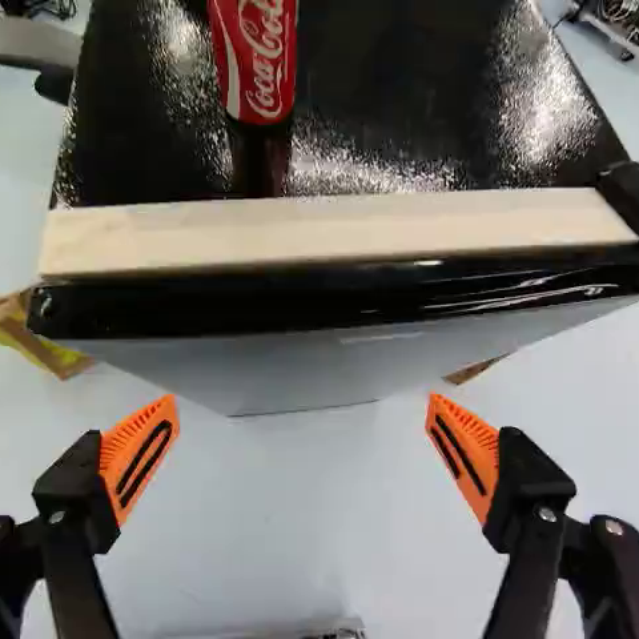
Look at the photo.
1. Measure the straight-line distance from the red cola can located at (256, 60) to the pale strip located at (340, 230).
They're about 0.130 m apart.
